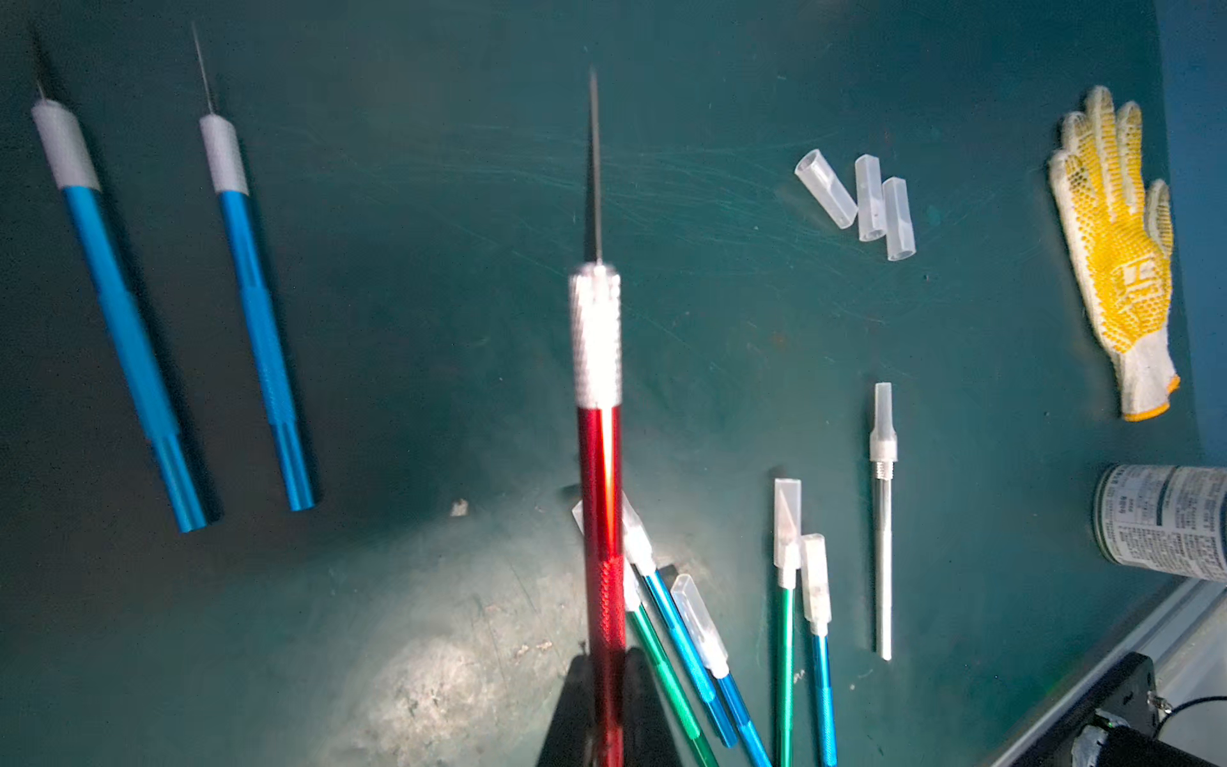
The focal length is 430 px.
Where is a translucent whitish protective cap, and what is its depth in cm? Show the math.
Location: (815, 174)
Endpoints: (802, 157), (854, 219)
Span in pixels = sqrt((854 - 802)**2 + (219 - 157)**2) = 81 px
True span ~ 4.1 cm
Depth = focal length * true span / span in pixels = 430 * 4.1 / 81 = 21.8 cm
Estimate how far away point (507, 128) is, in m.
0.161
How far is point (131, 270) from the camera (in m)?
0.124
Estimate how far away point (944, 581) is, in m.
0.259
